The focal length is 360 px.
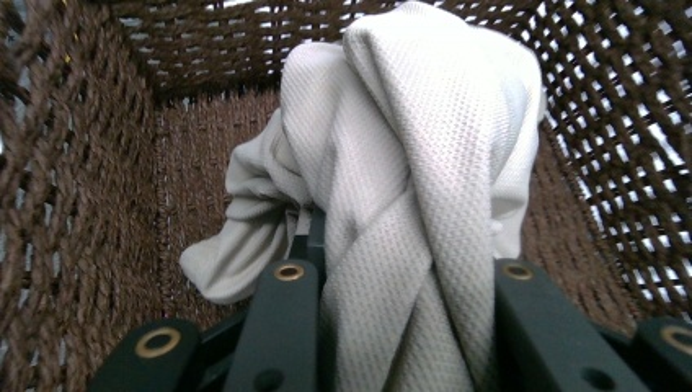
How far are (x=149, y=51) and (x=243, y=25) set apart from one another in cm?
5.4

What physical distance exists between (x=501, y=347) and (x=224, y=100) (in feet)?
0.705

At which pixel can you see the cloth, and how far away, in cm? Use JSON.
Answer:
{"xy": [408, 203], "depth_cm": 7.5}

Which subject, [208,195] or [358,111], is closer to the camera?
[358,111]

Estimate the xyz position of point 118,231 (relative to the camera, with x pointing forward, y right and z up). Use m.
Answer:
(0.147, -0.095, -0.015)

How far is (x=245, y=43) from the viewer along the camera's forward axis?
0.206 meters

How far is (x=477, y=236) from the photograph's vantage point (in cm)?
7.1

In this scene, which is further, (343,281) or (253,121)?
(253,121)

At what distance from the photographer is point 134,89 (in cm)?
18.9

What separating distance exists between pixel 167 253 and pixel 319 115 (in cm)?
14.4

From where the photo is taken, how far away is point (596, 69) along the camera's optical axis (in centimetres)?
19.6

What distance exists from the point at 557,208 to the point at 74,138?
24.9 cm

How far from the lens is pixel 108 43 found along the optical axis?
0.165 m

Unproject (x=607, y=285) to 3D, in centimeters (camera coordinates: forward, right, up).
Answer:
(20.3, 15.1, -5.1)

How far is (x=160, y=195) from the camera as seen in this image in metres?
0.202

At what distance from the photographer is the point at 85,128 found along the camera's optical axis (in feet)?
0.442

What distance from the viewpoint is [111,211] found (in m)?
0.144

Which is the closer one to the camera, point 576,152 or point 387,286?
point 387,286
